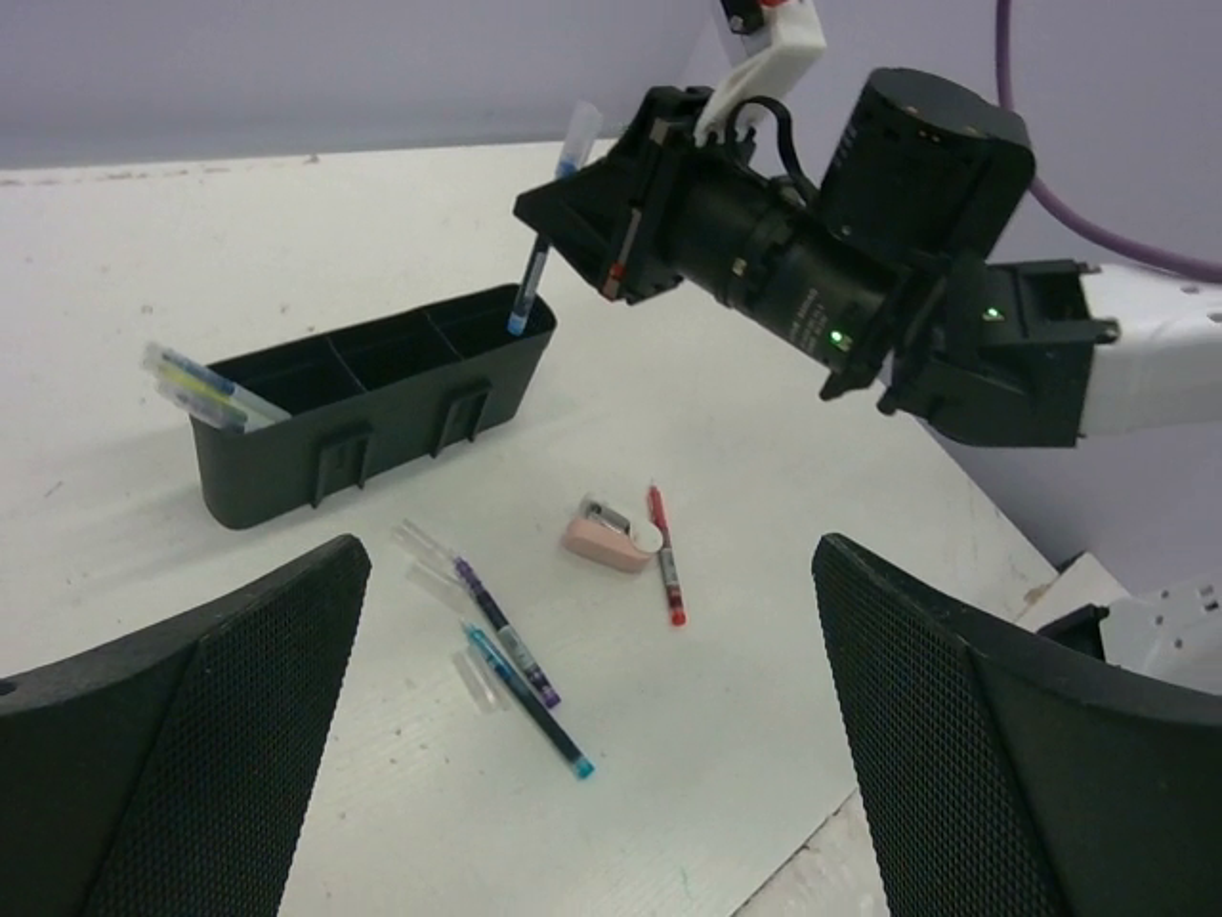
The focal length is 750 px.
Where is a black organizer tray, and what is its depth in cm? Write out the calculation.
Position in the image: (379, 392)
Endpoints: (197, 455), (541, 353)
Apparent span = √((541 − 197)² + (455 − 353)²) = 359 px
Actual span ≈ 22.7 cm
Distance = focal length × actual span ÷ apparent span = 750 × 22.7 ÷ 359 = 47.4 cm
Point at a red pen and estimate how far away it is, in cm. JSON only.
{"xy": [655, 495], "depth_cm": 58.9}
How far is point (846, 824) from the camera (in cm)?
48.0
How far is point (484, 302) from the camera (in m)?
0.52
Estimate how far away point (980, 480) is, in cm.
81.3
